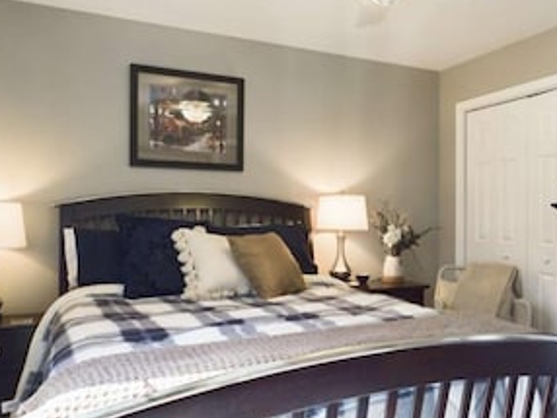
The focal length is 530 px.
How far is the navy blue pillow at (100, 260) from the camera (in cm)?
304.5
